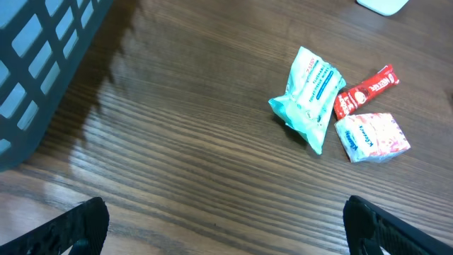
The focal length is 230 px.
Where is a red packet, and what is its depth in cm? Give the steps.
Position in the image: (351, 99)
Opposite edges: (360, 84), (369, 100)
Size in pixels = sqrt((369 - 360)**2 + (100 - 84)**2) = 18 px
True size ~ 2.6 cm
Distance from the camera = focal length * true size / size in pixels = 230 * 2.6 / 18 = 33.2 cm
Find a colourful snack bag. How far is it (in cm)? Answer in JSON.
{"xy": [304, 105], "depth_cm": 25.9}
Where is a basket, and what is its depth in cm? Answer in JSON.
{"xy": [49, 27], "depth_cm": 15.4}
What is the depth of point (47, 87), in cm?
17.5
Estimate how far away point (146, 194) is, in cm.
21.1
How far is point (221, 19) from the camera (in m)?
0.326
